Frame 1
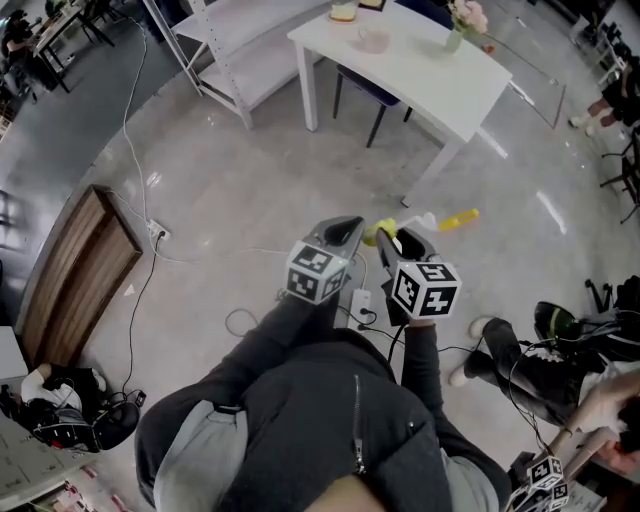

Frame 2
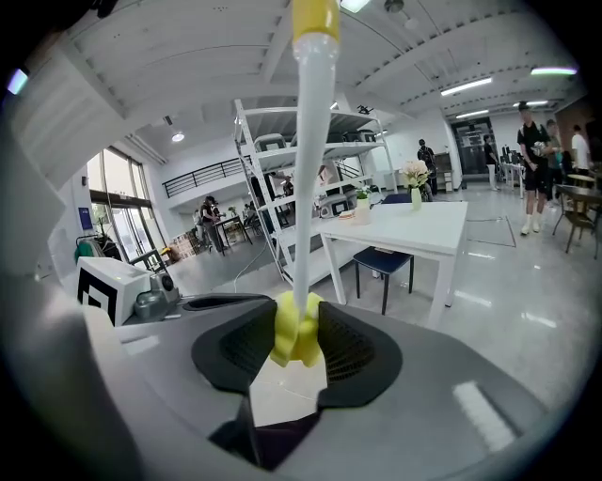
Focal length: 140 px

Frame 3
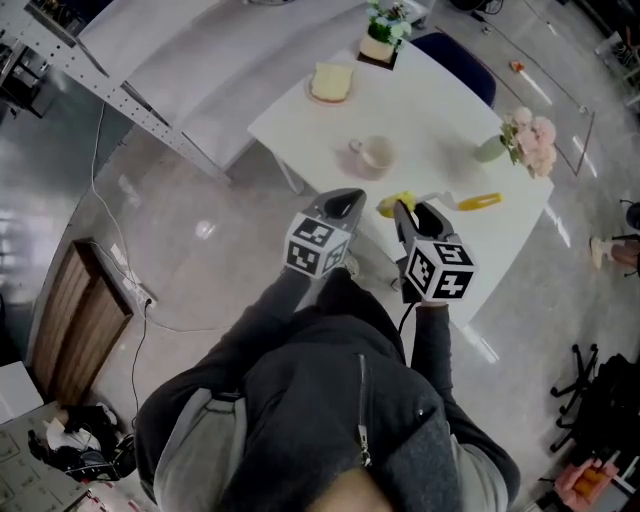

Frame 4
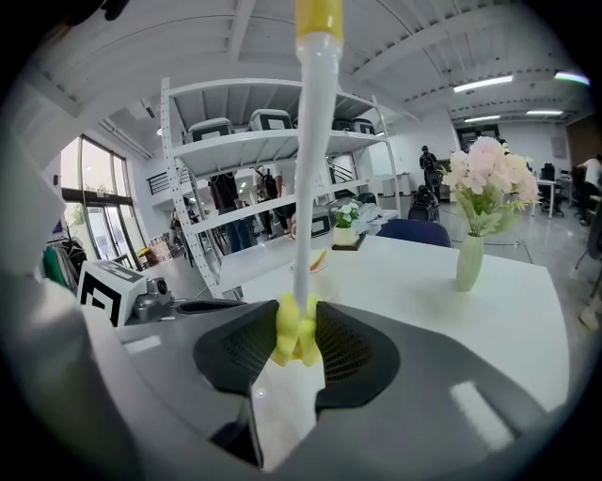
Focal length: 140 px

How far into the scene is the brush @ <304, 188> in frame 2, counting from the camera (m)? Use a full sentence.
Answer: The brush @ <304, 188> in frame 2 appears at a camera distance of 0.063 m.
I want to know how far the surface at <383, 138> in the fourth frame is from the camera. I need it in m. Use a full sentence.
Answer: The photo places the surface at <383, 138> in the fourth frame at a depth of 1.228 m.
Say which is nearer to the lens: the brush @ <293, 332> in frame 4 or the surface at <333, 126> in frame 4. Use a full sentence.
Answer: The brush @ <293, 332> in frame 4 and the surface at <333, 126> in frame 4 differ in depth, and the closer of them is the brush @ <293, 332> in frame 4.
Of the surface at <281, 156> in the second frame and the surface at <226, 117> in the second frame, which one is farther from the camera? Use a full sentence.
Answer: Between the surface at <226, 117> in the second frame and the surface at <281, 156> in the second frame, the one lying at greater depth is the surface at <226, 117> in the second frame.
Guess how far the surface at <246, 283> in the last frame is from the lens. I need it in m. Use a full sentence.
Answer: The distance from the camera to the surface at <246, 283> in the last frame is 0.508 m.
